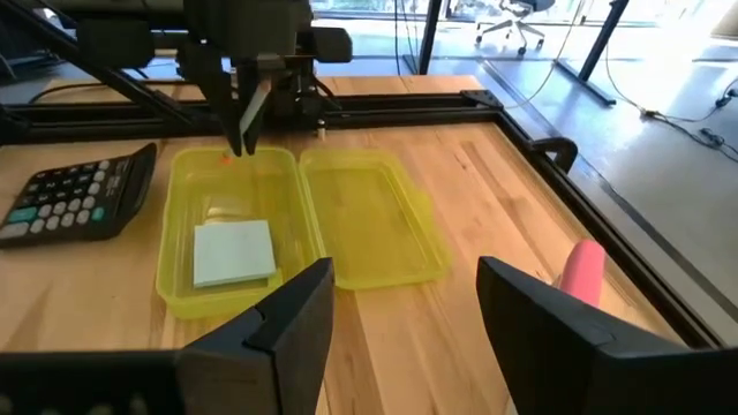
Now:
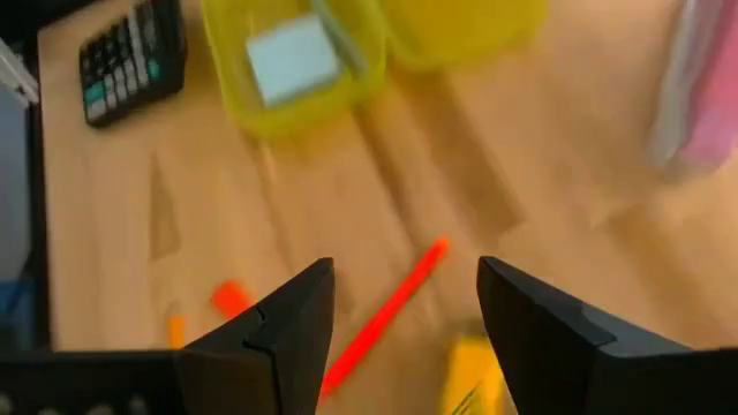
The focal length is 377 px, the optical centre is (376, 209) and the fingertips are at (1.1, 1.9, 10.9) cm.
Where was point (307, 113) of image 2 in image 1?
[227, 304]
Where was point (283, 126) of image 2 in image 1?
[199, 308]
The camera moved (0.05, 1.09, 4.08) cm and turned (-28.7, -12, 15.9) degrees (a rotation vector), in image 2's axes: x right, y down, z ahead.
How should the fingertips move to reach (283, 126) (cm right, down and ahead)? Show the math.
Same point in image 1: (199, 308)
Lens distortion: small, but the shift is too small to rely on once the turn is undone
Estimated depth: about 32.4 cm
Right of the camera = (x - centre x) * depth / focal length = (283 - 376) * 32.4 / 377 = -8.0 cm
Down from the camera = (y - centre y) * depth / focal length = (126 - 209) * 32.4 / 377 = -7.1 cm
Offset = (right, down, depth) - fingertips = (-8.0, -7.1, 32.4) - (1.1, 1.9, 10.9) = (-9.1, -9.0, 21.5) cm
Between the fingers? no
